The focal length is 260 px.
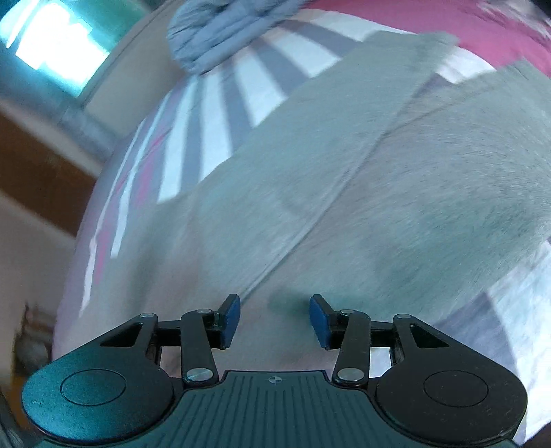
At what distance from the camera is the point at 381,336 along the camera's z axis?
8.5cm

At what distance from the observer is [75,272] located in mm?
673

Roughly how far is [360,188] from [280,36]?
54.9 centimetres

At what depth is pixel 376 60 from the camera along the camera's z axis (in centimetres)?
24.7

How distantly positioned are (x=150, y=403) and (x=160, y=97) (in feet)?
5.765

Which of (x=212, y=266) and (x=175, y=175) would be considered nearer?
(x=212, y=266)

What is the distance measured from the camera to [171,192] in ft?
1.287

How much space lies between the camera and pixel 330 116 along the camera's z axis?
0.240 m

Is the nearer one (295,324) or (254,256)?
(295,324)

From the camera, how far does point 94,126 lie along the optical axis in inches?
52.41

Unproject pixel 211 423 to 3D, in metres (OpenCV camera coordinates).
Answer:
(-0.013, 0.037, 0.042)

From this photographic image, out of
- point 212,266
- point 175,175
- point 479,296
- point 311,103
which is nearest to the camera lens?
point 479,296

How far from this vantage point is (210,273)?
207 mm

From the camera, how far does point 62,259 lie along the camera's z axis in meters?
1.834

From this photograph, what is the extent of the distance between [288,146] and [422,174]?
5.47 inches

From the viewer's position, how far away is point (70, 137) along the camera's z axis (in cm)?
125.4

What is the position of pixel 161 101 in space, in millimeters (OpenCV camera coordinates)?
(-546, -659, 997)

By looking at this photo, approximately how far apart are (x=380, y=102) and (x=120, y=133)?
1833mm

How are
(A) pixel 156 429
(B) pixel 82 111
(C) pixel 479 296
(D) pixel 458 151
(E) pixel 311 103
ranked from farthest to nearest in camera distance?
1. (B) pixel 82 111
2. (E) pixel 311 103
3. (D) pixel 458 151
4. (C) pixel 479 296
5. (A) pixel 156 429

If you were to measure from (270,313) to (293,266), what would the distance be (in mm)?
34

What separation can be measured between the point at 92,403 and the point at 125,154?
1116 millimetres

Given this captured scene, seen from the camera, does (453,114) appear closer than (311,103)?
Yes

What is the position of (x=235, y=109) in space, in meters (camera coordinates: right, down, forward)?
(-0.071, -0.222, 0.391)
